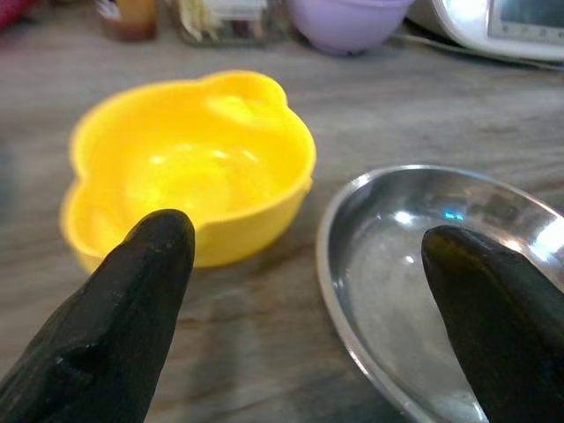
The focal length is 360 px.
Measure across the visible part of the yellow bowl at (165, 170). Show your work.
Physical size: about 10.3 cm
Edge pixels: (76, 174), (313, 165)
Size in the image = sqrt((313 - 76)^2 + (174 - 165)^2) = 237 px
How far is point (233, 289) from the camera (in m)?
0.176
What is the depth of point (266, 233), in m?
0.160
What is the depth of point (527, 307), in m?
0.064
